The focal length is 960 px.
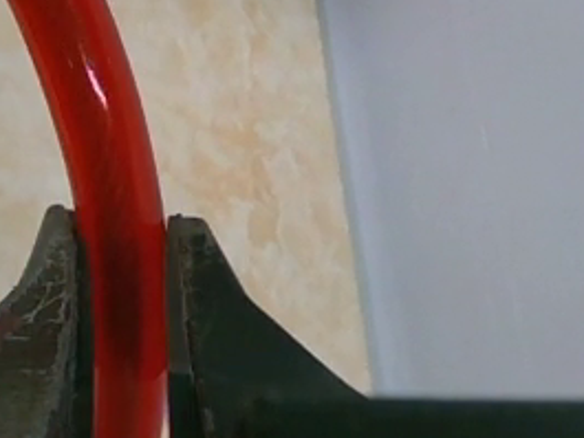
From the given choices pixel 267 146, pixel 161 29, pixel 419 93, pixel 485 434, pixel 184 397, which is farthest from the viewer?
pixel 419 93

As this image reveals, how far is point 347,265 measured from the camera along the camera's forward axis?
2.067 feet

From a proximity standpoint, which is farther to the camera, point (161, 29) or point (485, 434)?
point (161, 29)

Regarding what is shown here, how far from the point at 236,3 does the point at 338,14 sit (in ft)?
0.335

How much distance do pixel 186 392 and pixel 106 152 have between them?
0.051m

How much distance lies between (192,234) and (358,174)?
1.749ft

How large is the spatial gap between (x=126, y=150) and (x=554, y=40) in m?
0.504

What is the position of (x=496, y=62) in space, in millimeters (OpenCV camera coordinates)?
(127, -100, 613)

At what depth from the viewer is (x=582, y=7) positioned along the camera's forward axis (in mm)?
577

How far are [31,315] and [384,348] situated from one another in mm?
553

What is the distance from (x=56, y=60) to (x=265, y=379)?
0.058m

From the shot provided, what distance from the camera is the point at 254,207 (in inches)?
22.77

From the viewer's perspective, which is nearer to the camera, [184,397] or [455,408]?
[455,408]

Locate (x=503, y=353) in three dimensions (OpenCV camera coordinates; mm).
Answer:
(124, 79, 604)

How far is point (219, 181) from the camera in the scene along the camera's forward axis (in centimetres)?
56.2

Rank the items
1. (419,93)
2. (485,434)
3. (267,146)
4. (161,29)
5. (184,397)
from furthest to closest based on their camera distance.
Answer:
(419,93) → (267,146) → (161,29) → (184,397) → (485,434)

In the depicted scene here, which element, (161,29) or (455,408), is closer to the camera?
(455,408)

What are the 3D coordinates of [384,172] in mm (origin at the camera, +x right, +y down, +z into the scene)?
(61, -33, 664)

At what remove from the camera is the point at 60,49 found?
123mm

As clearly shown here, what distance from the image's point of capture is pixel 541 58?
59.4 centimetres

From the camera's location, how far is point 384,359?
0.641 m

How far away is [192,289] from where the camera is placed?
0.111 m

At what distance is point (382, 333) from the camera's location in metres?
0.644
